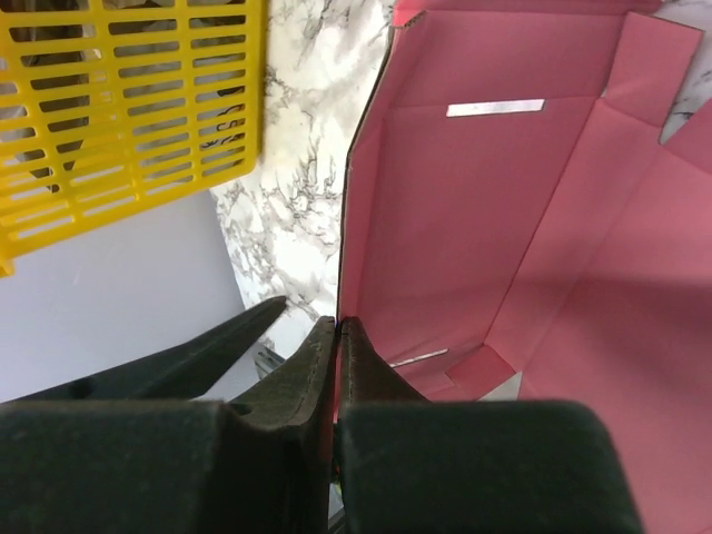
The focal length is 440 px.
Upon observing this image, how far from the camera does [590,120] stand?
14.1 centimetres

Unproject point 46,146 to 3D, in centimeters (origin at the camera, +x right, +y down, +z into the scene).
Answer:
(-20.8, -8.2, 28.6)

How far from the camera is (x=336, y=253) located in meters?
0.34

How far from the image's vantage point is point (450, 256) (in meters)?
0.17

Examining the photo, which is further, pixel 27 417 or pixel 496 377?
pixel 496 377

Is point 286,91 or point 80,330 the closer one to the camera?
point 286,91

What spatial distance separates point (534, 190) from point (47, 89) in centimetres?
28.6

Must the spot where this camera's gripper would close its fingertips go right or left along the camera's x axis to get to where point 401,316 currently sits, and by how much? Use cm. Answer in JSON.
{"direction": "right", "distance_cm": 2.3}

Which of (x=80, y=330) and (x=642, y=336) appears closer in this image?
(x=642, y=336)

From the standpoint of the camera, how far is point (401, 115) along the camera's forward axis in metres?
0.12

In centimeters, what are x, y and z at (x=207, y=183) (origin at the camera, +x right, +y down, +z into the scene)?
(-13.7, -7.8, 39.5)

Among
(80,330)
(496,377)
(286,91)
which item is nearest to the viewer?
(496,377)

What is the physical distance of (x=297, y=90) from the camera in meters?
0.32

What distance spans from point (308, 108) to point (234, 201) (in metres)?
0.28

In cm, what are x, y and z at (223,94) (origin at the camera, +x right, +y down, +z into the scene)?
(-10.7, -13.8, 34.1)

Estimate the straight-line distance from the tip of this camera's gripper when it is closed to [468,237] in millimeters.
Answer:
58

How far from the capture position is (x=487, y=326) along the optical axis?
210mm

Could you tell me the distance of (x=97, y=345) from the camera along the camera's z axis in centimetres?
62.8

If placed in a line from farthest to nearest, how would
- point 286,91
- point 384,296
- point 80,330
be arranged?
point 80,330 → point 286,91 → point 384,296

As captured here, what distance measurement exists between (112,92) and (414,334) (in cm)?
25.7

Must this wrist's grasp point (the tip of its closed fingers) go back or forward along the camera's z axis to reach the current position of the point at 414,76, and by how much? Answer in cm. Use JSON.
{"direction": "back", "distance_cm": 3.8}

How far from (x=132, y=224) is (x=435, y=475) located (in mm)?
705

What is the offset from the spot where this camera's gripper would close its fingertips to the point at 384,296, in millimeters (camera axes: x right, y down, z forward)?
(16, -10, 15)

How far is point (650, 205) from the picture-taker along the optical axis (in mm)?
132

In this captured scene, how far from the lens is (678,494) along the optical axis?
0.14 metres

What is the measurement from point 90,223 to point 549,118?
353 millimetres

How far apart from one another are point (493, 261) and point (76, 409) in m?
0.16
